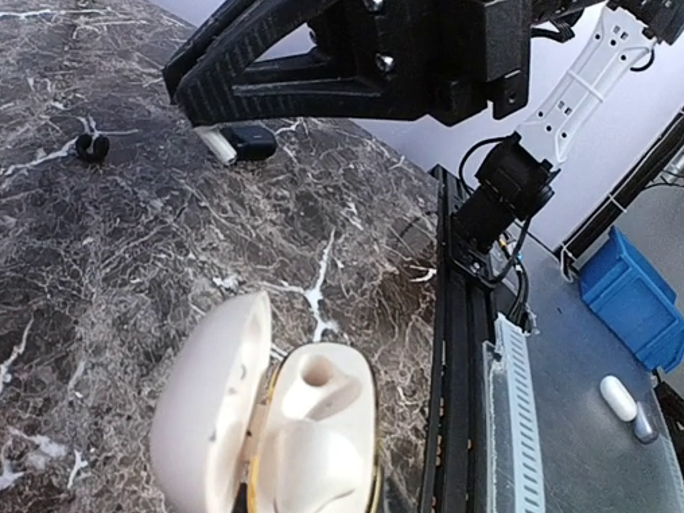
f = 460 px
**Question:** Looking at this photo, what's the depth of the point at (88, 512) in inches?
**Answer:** Maybe 6.0 inches.

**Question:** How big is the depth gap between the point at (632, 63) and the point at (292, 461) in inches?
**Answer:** It's 12.1 inches farther away.

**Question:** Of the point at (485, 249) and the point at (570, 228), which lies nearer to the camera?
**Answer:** The point at (485, 249) sits closer.

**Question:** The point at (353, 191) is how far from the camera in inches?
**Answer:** That's 19.7 inches.

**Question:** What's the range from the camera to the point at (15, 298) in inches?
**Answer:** Roughly 7.7 inches.

